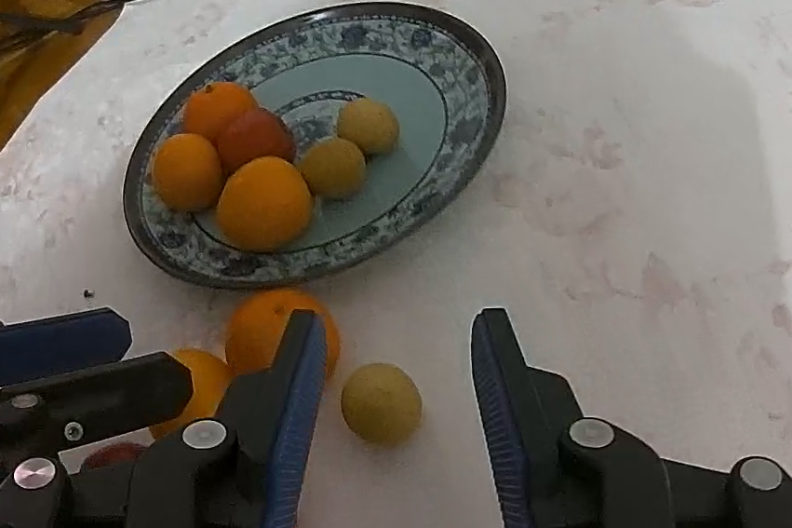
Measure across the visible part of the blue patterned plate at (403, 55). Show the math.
Real size ≈ 17.3 cm
Opposite edges: (134, 239), (493, 49)
Size in pixels = √((493 - 134)² + (239 - 49)²) = 406 px
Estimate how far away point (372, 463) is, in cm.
15.6
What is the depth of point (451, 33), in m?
0.266
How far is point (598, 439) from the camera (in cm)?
7.5
